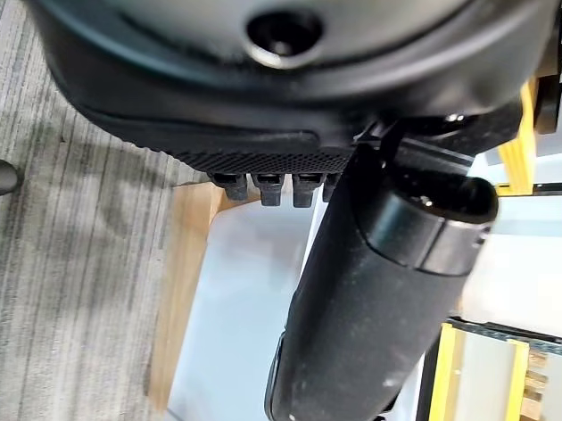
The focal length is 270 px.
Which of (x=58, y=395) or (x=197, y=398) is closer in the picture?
(x=197, y=398)

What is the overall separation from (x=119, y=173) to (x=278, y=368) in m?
0.599

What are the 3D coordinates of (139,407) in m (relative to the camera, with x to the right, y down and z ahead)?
(-0.315, 0.440, 0.605)

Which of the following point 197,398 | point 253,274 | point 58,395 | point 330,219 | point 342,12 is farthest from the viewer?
point 58,395

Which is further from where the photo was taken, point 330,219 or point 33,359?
point 33,359

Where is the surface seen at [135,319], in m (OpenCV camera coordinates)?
(-0.314, 0.237, 0.595)

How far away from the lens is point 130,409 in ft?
1.948

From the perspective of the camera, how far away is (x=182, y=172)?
653 millimetres

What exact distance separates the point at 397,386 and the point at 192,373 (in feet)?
1.634

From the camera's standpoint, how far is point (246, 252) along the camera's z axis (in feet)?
1.341

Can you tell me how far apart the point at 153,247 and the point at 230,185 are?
522 mm

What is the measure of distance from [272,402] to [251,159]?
0.280 ft

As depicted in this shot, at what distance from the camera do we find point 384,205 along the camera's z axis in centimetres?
5.3

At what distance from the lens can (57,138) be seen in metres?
0.508

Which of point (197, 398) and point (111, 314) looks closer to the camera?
point (197, 398)

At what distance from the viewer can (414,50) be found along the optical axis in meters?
0.044

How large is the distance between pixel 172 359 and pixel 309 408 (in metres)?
0.576

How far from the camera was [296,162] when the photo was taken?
103 millimetres

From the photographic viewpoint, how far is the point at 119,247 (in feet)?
1.876

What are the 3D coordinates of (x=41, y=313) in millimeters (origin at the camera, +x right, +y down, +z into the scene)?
(-428, 185, 497)

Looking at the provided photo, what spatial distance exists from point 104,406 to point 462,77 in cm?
77.6

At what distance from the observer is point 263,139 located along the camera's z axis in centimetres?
6.3

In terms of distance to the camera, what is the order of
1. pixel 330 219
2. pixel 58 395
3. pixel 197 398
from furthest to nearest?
pixel 58 395, pixel 197 398, pixel 330 219
